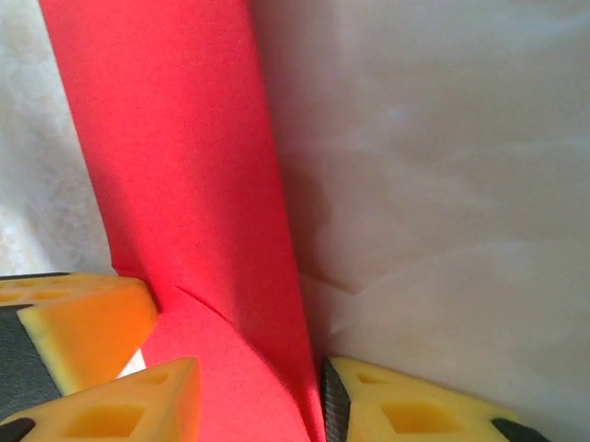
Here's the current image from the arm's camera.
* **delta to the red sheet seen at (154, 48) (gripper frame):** left: 2.5cm, then up: 6.8cm, then forward: 3.2cm
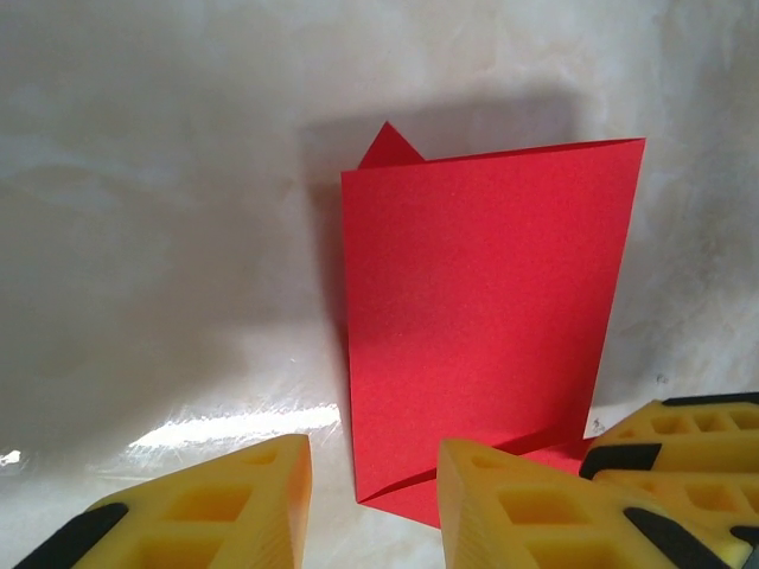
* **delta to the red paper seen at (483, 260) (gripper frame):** right: 2.9cm, then up: 2.4cm, then forward: 4.6cm
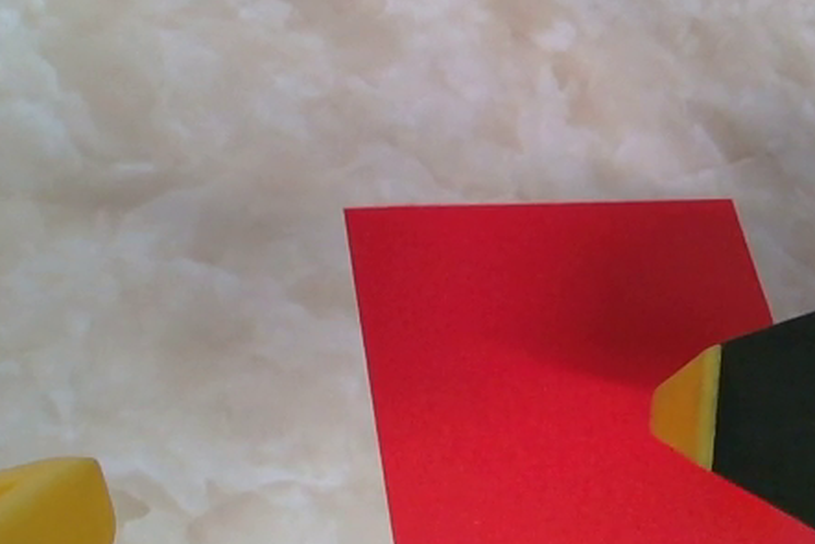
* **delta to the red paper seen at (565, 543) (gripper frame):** right: 3.3cm, then down: 13.4cm, then forward: 10.9cm
